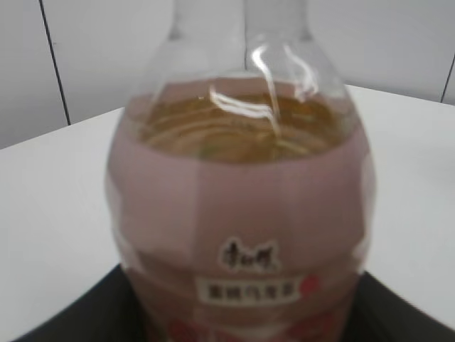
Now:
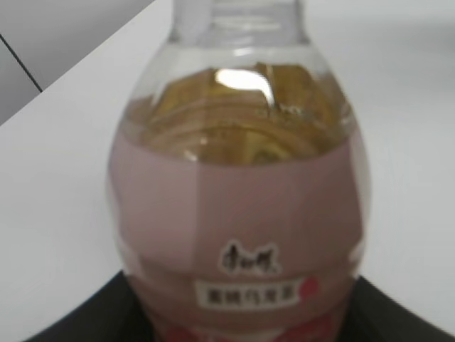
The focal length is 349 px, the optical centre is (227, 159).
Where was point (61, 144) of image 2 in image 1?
[72, 174]
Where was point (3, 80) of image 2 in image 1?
[39, 104]
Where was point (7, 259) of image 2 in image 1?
out of view
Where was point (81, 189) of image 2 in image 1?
[76, 223]
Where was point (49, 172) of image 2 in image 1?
[49, 198]
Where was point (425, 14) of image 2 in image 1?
out of view
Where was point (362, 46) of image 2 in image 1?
[392, 167]
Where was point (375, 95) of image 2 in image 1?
[402, 214]
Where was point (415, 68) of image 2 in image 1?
[445, 200]
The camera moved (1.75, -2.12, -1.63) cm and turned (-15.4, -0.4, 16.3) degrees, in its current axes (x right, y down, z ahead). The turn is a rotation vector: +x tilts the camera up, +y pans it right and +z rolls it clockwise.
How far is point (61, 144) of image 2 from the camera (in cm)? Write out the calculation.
Match in image 1: (72, 174)
Lens distortion: small
Corrected for the turn = (72, 174) rotated by (15.4, 0.4, -16.3) degrees = (71, 124)
Shift in y = 124 - 144 = -20 px
Pixels from centre = 124 - 159 = -35 px
Depth = (focal length · move down - pixels from centre · move ahead) / shift = (349 · (-2.12) - (-35) · (-1.63)) / (-20) = (-739.88 - 57.05) / (-20) = -796.93 / (-20) = 39.8 cm
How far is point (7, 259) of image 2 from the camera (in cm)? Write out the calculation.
Match in image 1: out of view, so can't triangulate
Depth by eye ≈ 29.3 cm
